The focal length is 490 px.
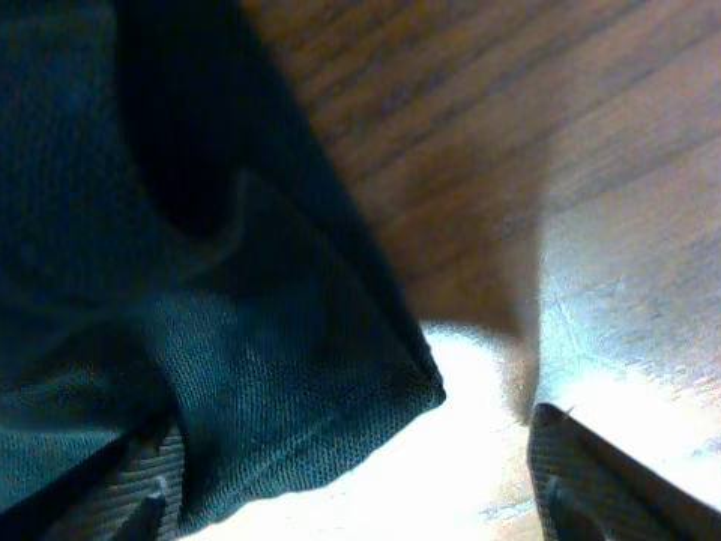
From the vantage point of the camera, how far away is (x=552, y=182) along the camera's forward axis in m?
0.08

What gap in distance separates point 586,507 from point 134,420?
0.08 m

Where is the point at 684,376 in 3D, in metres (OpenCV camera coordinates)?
(0.064, 0.021, 0.097)

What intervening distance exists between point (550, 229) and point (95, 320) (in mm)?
79

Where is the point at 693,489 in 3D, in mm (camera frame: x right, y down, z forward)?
(76, 50, 112)

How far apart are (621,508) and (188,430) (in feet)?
0.24

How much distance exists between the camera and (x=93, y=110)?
2.67 inches

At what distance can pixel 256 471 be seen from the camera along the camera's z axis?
0.09 m

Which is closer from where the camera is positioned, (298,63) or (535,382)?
(298,63)

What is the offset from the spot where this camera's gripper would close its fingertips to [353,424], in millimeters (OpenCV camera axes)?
(0, -6, -5)

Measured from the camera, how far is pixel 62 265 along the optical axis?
7.7 centimetres

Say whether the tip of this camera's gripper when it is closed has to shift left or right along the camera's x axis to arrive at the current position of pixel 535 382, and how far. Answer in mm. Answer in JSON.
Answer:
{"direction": "right", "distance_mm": 36}

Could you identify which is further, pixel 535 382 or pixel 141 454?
pixel 535 382

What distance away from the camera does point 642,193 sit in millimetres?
78

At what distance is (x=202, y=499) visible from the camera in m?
0.10

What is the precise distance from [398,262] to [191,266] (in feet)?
0.11

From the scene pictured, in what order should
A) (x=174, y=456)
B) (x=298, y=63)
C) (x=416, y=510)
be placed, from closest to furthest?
1. (x=298, y=63)
2. (x=174, y=456)
3. (x=416, y=510)

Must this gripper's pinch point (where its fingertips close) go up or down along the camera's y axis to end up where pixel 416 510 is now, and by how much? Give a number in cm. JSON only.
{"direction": "down", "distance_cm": 2.2}

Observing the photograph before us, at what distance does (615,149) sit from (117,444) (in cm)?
9.0

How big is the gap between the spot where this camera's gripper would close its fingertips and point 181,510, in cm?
3.7

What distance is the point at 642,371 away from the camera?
96 millimetres

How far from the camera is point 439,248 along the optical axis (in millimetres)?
83

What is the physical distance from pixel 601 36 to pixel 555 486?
0.236 feet

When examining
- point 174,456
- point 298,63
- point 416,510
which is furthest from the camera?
point 416,510

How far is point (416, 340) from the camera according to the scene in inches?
3.49

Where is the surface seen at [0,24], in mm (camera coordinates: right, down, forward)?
(-48, -33, 64)
